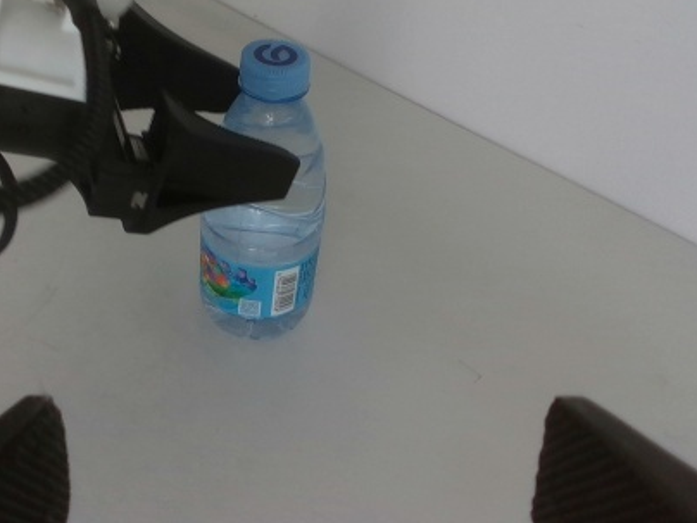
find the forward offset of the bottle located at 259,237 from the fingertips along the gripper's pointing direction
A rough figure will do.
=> About 10 inches.
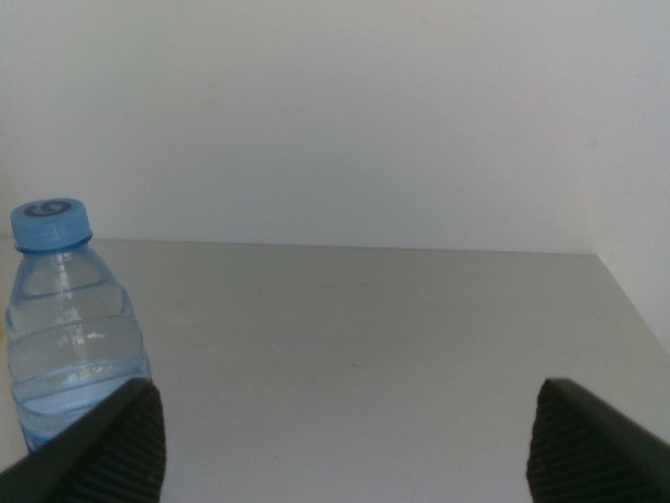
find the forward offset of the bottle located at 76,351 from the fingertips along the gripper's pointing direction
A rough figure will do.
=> About 6 inches.
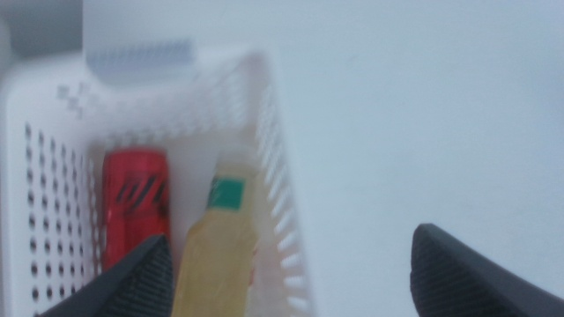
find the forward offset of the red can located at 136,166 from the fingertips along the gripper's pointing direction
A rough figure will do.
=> About 8 inches.
